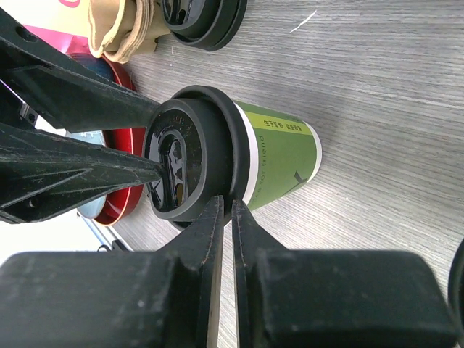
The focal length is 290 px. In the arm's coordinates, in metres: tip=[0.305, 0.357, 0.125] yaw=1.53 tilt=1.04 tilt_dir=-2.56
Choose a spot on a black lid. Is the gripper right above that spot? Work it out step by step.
Black lid: pixel (208, 25)
Going straight down, the gripper lands at: (270, 199)
Offset right in the picture ≈ -0.110 m
Offset up in the picture ≈ 0.147 m
Picture right, in the arm's axes = (cos(yaw), sin(yaw)) = (cos(1.53), sin(1.53)) = (0.041, 0.999)
Picture up, in the arm's axes = (-sin(yaw), cos(yaw)) = (-0.999, 0.041)
Move = offset right · picture right + offset up · picture up = -0.110 · (0.041, 0.999) + 0.147 · (-0.999, 0.041) = (-0.151, -0.104) m
Target = tip + move = (0.305, 0.357) + (-0.151, -0.104) = (0.154, 0.253) m
Length of the move = √((-0.151)² + (-0.104)²) = 0.183 m
Lined up (within 0.02 m)? 0.183 ≥ 0.02, so no
